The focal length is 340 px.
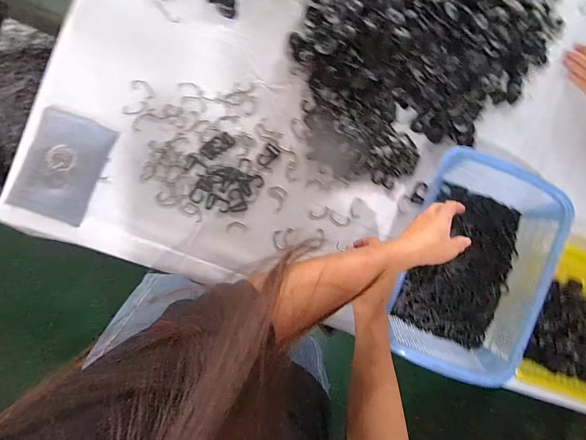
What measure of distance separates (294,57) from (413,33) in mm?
214

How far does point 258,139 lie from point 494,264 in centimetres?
49.5

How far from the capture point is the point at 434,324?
0.602 m

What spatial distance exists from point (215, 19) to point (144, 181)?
309 millimetres

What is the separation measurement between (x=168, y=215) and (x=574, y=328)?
0.814m

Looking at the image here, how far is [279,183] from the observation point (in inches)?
24.35

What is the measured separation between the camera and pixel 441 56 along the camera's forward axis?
1.906 feet

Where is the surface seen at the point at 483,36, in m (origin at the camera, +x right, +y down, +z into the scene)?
(0.344, -0.332, 0.572)

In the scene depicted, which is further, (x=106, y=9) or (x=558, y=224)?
(x=106, y=9)

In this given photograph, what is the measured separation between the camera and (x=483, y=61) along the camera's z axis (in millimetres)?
581

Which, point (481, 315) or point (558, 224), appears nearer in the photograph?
point (558, 224)

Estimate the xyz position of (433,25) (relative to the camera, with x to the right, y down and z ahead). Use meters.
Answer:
(0.248, -0.343, 0.569)

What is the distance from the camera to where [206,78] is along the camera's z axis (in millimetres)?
608

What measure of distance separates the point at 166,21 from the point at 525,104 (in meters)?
0.683

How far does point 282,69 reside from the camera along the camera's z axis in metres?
0.611

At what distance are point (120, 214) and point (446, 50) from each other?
2.103 ft

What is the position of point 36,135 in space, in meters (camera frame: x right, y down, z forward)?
(-0.404, -0.135, 0.585)

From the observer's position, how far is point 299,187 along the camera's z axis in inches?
24.46

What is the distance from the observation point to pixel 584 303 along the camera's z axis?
623 mm

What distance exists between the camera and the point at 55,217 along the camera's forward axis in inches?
23.07
